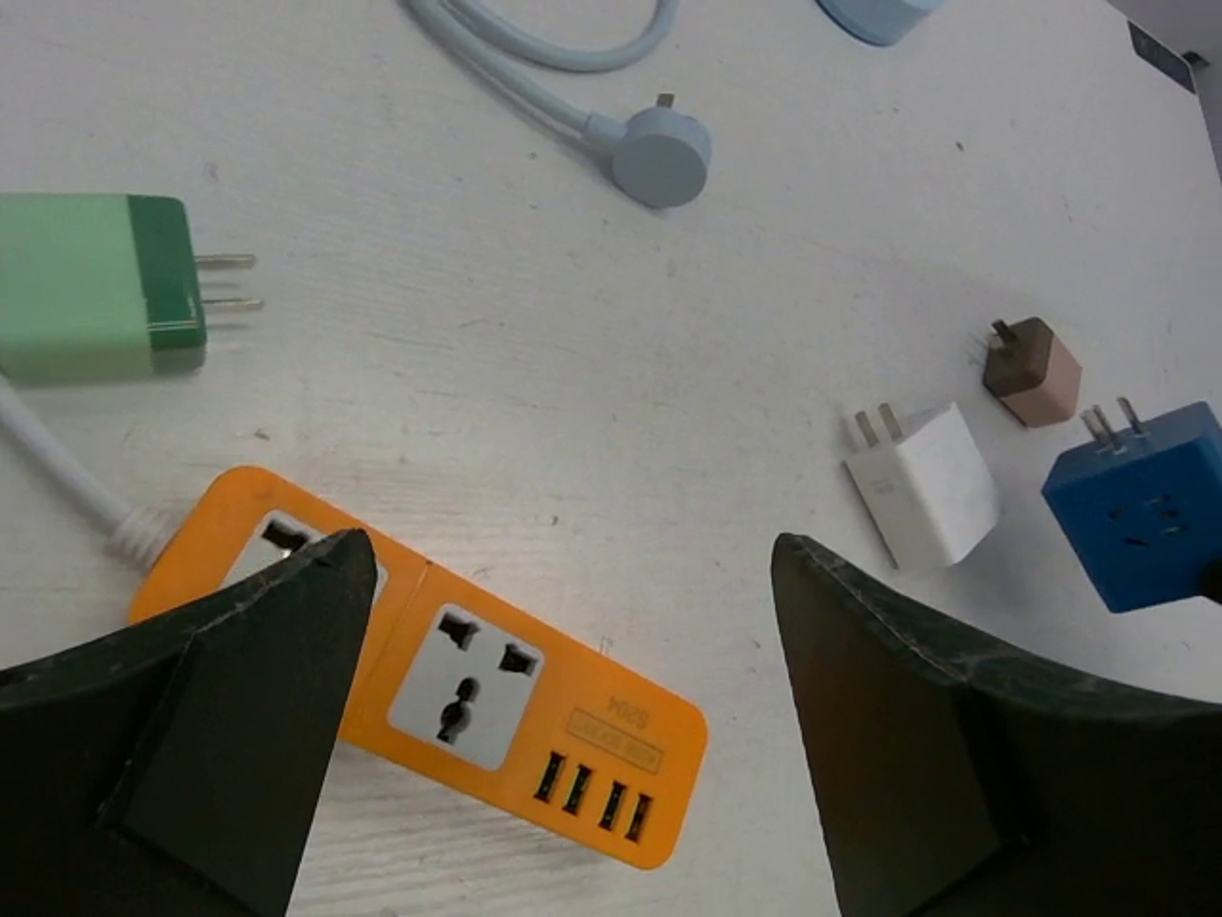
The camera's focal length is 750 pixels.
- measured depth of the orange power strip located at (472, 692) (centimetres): 20.0
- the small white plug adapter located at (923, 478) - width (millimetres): 56
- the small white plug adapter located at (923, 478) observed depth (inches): 12.1
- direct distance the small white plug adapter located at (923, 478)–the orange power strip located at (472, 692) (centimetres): 20.8
